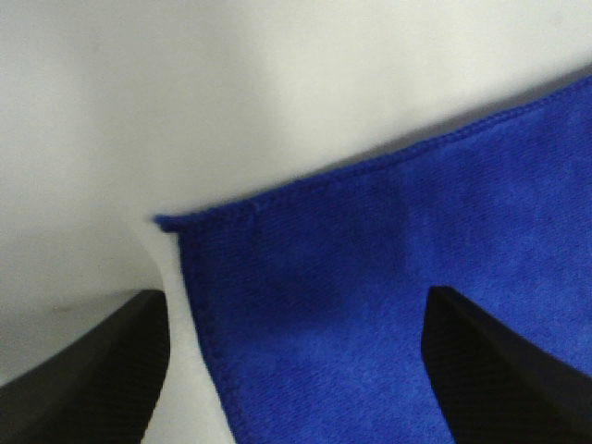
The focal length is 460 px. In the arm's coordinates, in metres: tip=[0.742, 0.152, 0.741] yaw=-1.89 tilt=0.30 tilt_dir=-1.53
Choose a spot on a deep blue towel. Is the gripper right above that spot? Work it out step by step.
Deep blue towel: at (309, 275)
Spot straight below the gripper: (280, 298)
Offset right in the image ≈ 0.009 m
Offset up in the image ≈ 0.006 m
Image right, in the arm's axes = (cos(yaw), sin(yaw)) = (cos(-1.89), sin(-1.89)) = (-0.314, -0.949)
Image up, in the arm's axes = (-sin(yaw), cos(yaw)) = (0.949, -0.314)
Move = offset right × image right + offset up × image up = 0.009 × (-0.314, -0.949) + 0.006 × (0.949, -0.314) = (0.003, -0.010) m
New position = tip + move = (0.742, 0.152) + (0.003, -0.010) = (0.745, 0.142) m
Length of the move = √(0.003² + (-0.010)²) = 0.010 m
Lined up (within 0.02 m)? 0.010 < 0.02, so yes
